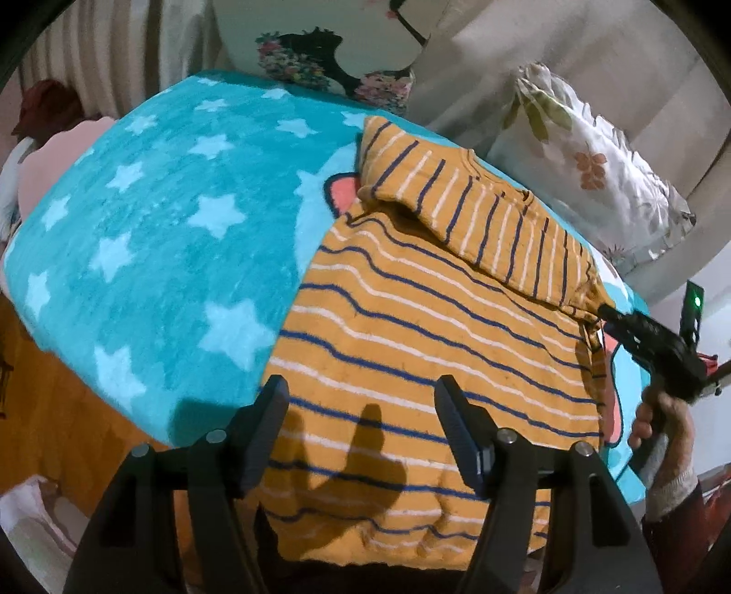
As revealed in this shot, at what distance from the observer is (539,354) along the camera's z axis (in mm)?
253

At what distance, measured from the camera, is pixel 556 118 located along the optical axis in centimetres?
27.6

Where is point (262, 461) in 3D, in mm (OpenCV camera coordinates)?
(-32, 49, 75)

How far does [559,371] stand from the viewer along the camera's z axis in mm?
254

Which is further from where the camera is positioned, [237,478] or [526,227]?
[526,227]

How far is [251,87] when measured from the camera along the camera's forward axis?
1.079 ft

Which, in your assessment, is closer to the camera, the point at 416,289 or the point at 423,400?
the point at 423,400

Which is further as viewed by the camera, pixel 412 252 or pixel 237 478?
pixel 412 252

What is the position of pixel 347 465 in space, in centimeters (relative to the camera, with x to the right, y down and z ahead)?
(-1.0, 10.6, 16.5)

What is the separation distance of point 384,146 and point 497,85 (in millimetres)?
267

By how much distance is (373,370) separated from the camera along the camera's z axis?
0.198 meters

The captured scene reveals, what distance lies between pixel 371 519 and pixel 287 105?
48.7 centimetres

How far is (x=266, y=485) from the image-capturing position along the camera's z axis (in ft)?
0.472

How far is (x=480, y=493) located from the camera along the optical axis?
0.202 ft

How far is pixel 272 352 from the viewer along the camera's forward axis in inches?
7.31

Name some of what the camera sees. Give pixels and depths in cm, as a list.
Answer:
- teal star blanket [160,238]: 19.7 cm

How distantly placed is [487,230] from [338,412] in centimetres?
24.6

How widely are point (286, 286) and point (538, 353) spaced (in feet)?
0.841
